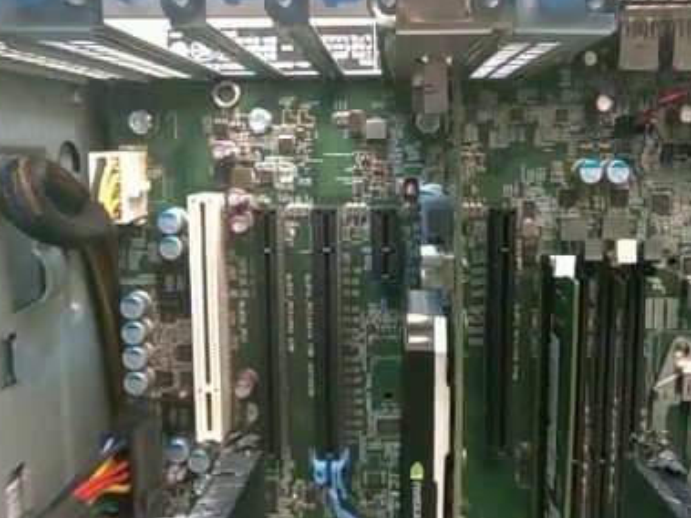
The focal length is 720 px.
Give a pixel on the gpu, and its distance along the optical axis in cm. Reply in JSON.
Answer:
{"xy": [425, 455], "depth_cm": 19.2}

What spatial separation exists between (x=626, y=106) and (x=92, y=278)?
196mm

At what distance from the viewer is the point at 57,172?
0.216 meters

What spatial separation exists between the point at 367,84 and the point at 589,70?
7.7cm

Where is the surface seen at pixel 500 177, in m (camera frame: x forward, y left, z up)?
(0.249, -0.055, 0.029)

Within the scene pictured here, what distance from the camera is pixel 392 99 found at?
0.248 meters

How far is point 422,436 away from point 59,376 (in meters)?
0.120

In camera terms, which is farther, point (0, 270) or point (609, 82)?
point (609, 82)

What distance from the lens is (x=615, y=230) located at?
0.245 metres

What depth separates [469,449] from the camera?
263 millimetres

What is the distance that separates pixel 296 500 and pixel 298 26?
18.7 centimetres

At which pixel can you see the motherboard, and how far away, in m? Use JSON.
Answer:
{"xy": [556, 181], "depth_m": 0.248}

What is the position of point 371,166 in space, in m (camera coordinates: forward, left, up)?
(0.252, -0.009, 0.032)

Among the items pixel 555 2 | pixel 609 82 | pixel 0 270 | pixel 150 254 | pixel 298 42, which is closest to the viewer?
pixel 555 2

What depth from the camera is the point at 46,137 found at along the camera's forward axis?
22.6 cm

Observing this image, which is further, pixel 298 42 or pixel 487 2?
pixel 298 42

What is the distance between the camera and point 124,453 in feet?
0.817

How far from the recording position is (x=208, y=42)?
0.167 meters

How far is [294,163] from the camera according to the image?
0.254 meters
